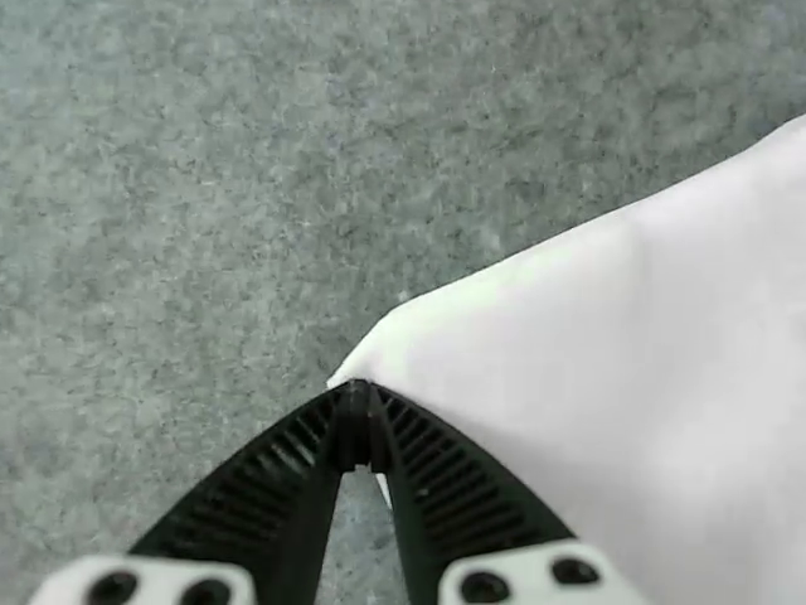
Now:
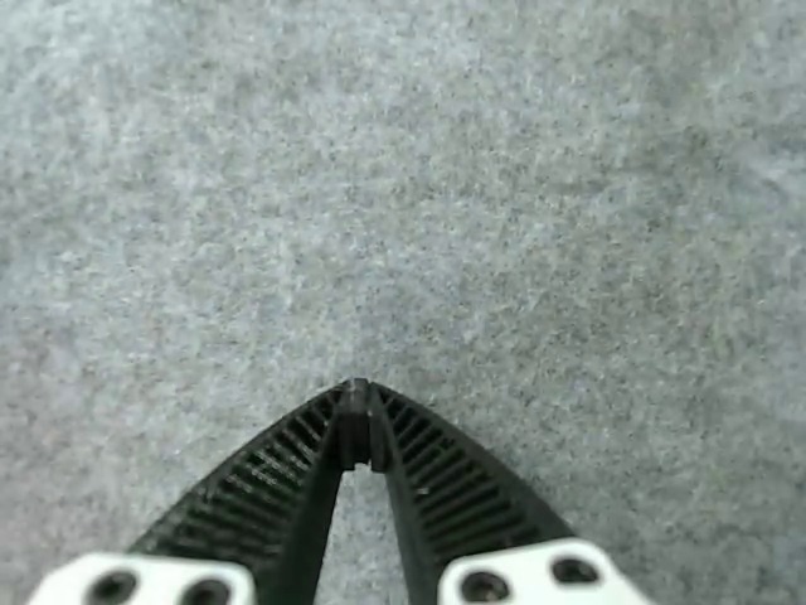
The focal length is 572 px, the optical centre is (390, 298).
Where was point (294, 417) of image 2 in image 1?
on the gripper
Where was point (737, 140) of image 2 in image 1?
hidden
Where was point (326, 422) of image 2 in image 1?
on the gripper
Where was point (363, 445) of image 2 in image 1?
on the gripper
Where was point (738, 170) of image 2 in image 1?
hidden
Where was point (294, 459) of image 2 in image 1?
on the gripper
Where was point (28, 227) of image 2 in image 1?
out of view
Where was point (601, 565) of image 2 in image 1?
on the gripper
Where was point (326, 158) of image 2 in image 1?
[47, 549]
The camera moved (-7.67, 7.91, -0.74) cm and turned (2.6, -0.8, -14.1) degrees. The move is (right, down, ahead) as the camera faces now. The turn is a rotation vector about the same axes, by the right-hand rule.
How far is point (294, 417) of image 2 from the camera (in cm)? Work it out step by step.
Same point in image 1: it moves with the camera, so can't triangulate
Depth ≈ 11.2 cm
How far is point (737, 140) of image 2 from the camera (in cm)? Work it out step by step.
Same point in image 1: hidden, so can't triangulate
Depth ≈ 14.0 cm
